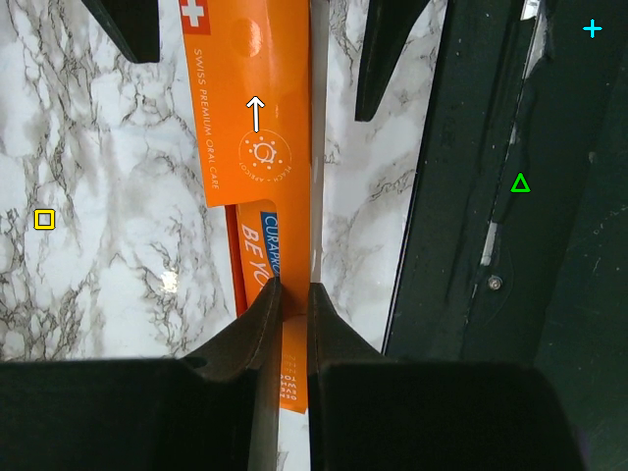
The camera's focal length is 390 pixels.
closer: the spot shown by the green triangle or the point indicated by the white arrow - the point indicated by the white arrow
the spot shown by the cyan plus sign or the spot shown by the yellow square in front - the spot shown by the cyan plus sign
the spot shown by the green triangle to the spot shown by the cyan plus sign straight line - 11 cm
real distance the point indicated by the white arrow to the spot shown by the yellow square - 34 cm
